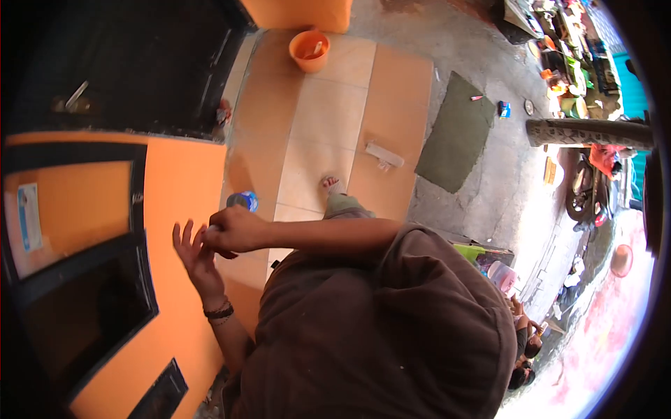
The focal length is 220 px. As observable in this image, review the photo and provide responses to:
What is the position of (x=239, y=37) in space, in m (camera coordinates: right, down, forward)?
(-0.603, -1.095, 1.014)

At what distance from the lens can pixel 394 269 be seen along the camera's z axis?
245 millimetres

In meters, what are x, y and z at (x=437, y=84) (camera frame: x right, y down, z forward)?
(0.705, -0.782, 1.143)

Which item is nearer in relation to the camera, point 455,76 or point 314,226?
point 314,226

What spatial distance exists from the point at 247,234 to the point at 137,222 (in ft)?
2.214

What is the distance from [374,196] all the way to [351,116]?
0.497 m

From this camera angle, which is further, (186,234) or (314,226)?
(186,234)

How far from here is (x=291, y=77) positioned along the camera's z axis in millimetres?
1199

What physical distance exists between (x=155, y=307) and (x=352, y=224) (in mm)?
1073

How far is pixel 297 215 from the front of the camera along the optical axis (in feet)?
4.240

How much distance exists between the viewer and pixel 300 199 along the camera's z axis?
1278 mm

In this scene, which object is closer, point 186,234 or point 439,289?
point 439,289

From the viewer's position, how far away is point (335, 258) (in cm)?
31.6

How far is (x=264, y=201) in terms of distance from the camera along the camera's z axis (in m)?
1.287

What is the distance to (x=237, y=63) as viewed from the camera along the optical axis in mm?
1117

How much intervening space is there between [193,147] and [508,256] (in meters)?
1.736

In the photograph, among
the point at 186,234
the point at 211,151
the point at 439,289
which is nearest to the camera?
the point at 439,289

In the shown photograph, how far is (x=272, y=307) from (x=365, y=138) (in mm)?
1084

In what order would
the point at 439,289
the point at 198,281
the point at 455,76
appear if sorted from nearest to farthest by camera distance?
the point at 439,289, the point at 198,281, the point at 455,76

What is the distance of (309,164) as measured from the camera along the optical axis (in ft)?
4.081

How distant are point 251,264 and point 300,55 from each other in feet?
4.439

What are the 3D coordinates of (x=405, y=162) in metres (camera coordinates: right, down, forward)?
(0.441, -0.238, 1.205)

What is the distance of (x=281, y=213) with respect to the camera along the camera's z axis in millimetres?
1297
